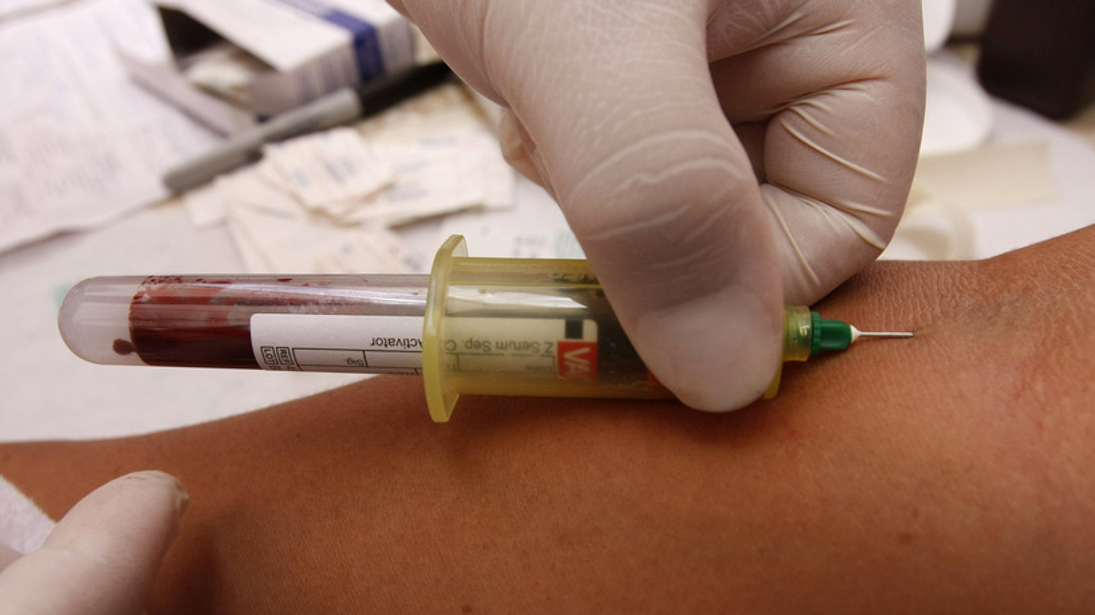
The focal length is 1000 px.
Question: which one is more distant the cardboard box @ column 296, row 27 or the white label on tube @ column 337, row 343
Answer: the cardboard box

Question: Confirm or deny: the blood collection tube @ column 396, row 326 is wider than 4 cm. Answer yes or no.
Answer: no

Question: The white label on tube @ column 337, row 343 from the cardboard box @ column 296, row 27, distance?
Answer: 18.2 cm

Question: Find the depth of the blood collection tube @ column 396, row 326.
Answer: 14.1 cm

